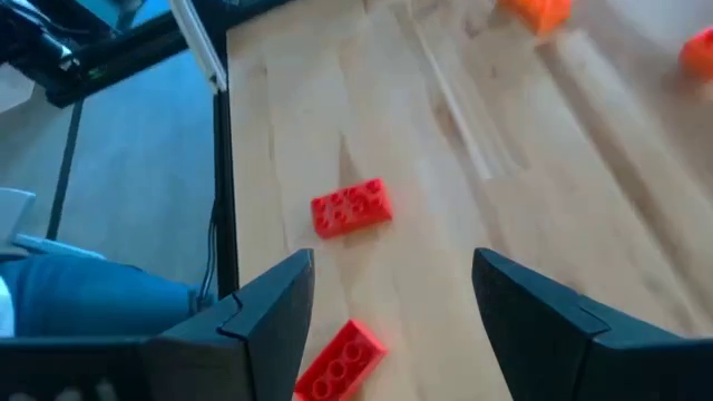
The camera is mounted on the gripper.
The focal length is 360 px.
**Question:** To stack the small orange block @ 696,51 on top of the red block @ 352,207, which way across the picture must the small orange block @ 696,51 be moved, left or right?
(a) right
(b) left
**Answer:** b

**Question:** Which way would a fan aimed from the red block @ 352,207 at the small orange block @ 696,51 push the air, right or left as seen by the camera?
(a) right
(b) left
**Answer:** a

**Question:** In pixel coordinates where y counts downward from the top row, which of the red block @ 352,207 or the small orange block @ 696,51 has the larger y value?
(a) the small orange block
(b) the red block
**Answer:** b

